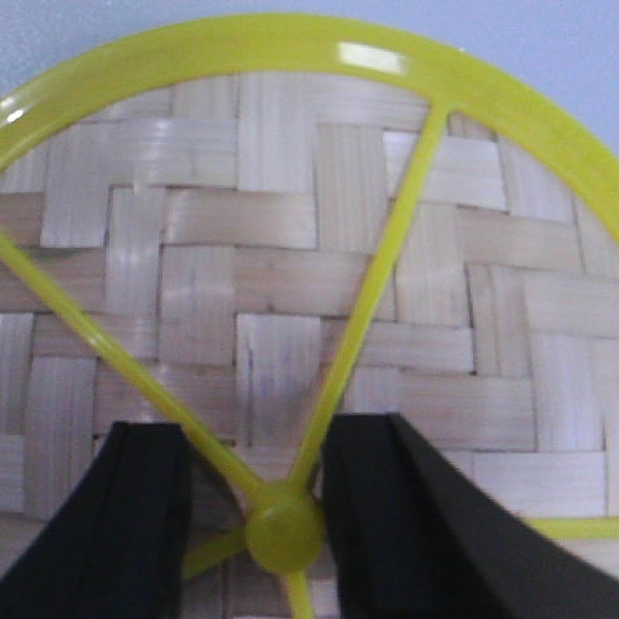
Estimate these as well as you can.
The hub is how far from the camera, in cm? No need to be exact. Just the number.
11
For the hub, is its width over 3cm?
no
